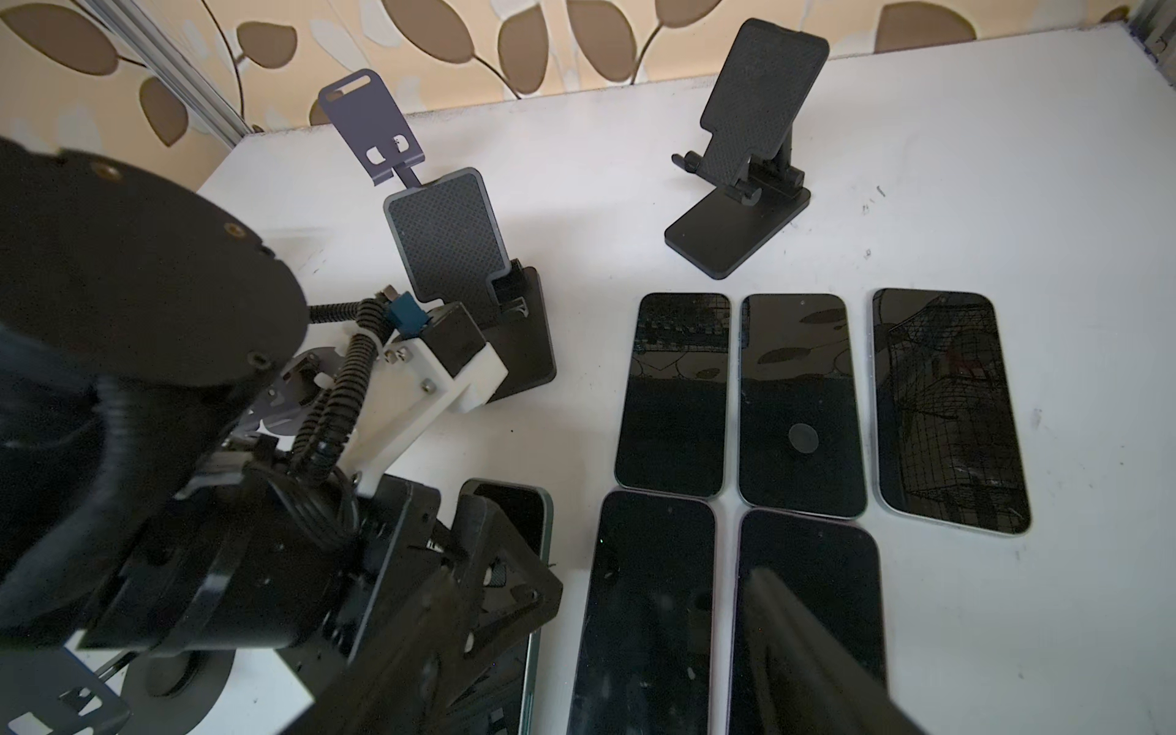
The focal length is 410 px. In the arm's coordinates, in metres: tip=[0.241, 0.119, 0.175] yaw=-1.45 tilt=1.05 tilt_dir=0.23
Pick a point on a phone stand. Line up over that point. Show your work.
Phone stand: at (773, 62)
Spot straight below the gripper: (657, 620)
Error right in the image ≈ 0.110 m
Error up in the image ≈ 0.290 m
Image right, in the arm's axes = (cos(yaw), sin(yaw)) = (cos(-1.45), sin(-1.45)) = (0.121, -0.993)
Image up, in the arm's axes = (-sin(yaw), cos(yaw)) = (0.993, 0.121)
Move = error right × image right + error up × image up = 0.110 × (0.121, -0.993) + 0.290 × (0.993, 0.121) = (0.301, -0.074) m
New position = tip + move = (0.241, 0.119) + (0.301, -0.074) = (0.542, 0.045) m
Length of the move = √(0.301² + (-0.074)²) = 0.310 m
Lined up to begin with (within 0.02 m)? 0.310 ≥ 0.02, so no
